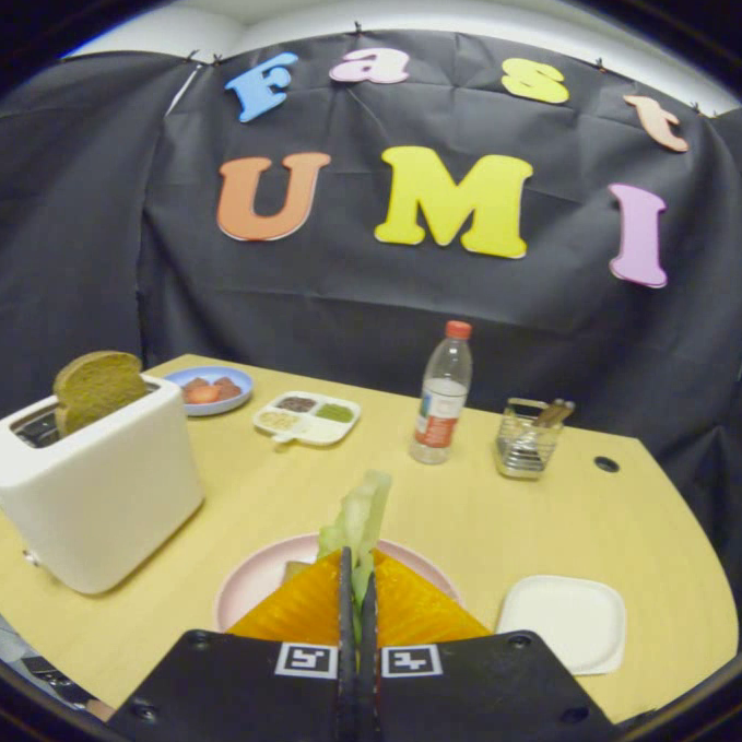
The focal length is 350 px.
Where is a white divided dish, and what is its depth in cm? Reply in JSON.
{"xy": [308, 417], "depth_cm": 56.7}
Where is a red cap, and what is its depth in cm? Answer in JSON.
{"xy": [458, 331], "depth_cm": 44.1}
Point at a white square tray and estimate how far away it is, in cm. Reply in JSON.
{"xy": [565, 620], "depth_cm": 23.3}
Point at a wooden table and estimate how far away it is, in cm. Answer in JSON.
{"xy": [275, 499], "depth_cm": 39.4}
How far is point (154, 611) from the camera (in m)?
0.205
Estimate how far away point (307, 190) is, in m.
0.728
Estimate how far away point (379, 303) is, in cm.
80.3
